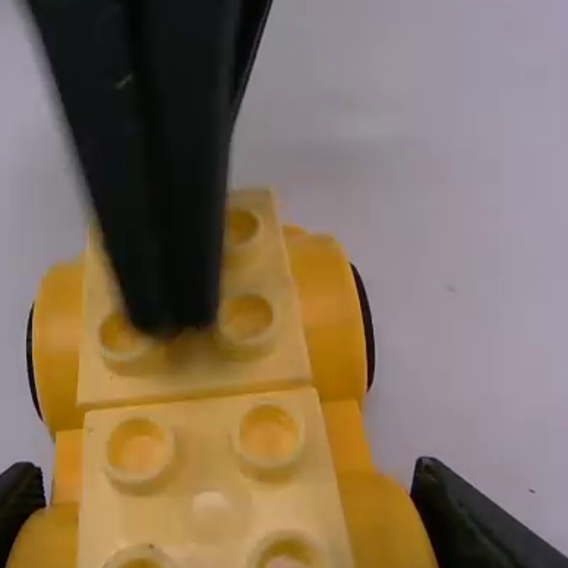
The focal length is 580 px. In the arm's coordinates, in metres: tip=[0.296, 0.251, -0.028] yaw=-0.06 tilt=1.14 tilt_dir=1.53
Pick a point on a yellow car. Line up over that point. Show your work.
Yellow car: pixel (207, 439)
Going straight down, the gripper lands at: (225, 493)
Offset right in the image ≈ -0.001 m
Offset up in the image ≈ -0.002 m
Image right, in the arm's axes = (cos(yaw), sin(yaw)) = (cos(-0.06), sin(-0.06)) = (0.998, -0.060)
Image up, in the arm's axes = (-sin(yaw), cos(yaw)) = (0.060, 0.998)
Move = offset right * image right + offset up * image up = -0.001 * (0.998, -0.060) + (-0.002) * (0.060, 0.998) = (-0.001, -0.002) m
Goal = tip + move = (0.296, 0.251) + (-0.001, -0.002) = (0.295, 0.249) m
Length of the move = sqrt((-0.001)^2 + (-0.002)^2) = 0.002 m
Already lined up (within 0.02 m)? 0.002 < 0.02, so yes
